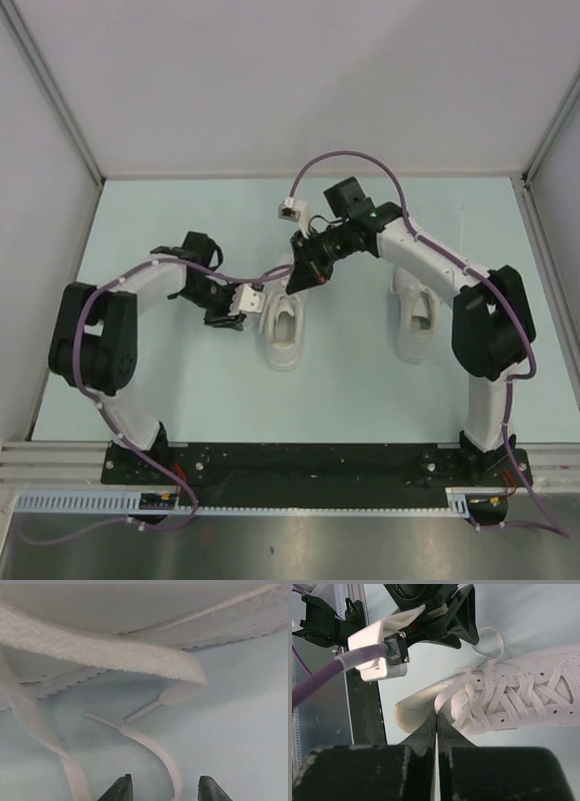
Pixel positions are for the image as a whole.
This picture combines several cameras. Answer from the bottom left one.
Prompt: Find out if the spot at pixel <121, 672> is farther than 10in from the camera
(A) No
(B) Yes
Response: A

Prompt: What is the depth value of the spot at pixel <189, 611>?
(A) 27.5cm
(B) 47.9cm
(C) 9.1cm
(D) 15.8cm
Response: C

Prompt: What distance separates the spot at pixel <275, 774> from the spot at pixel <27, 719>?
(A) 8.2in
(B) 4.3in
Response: B

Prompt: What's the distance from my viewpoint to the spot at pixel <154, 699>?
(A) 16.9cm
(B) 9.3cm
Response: A

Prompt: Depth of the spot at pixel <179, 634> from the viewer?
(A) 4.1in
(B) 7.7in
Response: A

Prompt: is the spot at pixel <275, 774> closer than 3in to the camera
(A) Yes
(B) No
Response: B

